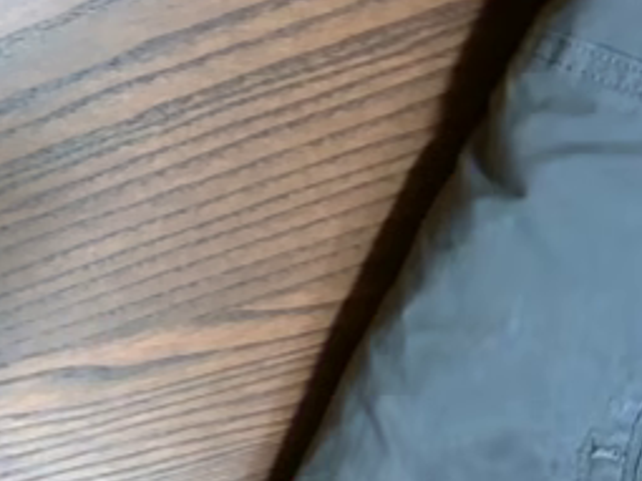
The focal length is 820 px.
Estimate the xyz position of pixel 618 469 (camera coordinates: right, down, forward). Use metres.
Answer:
(0.128, 0.102, 0.394)

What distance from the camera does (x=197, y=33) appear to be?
0.907 feet

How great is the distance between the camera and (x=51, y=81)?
0.255 metres

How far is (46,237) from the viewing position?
26.7cm

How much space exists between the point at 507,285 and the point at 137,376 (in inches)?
5.65

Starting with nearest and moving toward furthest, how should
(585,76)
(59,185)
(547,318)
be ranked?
1. (59,185)
2. (585,76)
3. (547,318)

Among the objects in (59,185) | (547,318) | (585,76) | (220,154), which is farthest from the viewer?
(547,318)

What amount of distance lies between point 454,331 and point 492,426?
0.051 meters

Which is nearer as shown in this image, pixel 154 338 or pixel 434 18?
pixel 154 338

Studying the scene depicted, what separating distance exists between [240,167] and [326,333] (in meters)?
0.079

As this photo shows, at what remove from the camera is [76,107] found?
26.1 cm

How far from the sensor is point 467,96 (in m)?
0.336

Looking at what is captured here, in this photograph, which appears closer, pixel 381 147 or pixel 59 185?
pixel 59 185

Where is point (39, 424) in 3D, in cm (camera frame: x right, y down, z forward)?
(-10.1, 6.7, 28.1)

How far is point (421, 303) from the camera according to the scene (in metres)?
0.316

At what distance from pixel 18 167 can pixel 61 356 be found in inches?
2.75

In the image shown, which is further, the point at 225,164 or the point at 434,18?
the point at 434,18

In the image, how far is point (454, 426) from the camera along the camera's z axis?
0.340m

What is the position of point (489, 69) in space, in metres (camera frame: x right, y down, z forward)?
(0.061, -0.065, 0.337)

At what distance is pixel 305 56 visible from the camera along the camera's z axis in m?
0.298

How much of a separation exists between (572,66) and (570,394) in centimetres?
13.5

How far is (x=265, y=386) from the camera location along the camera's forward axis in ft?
1.064

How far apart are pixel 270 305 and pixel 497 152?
9.8 centimetres
